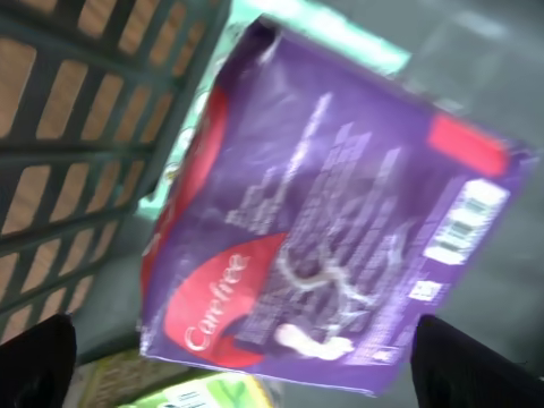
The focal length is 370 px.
**Question:** Check the distance from my fingertips to the barcode seen at (476,207). Use meters.
**Answer:** 0.101

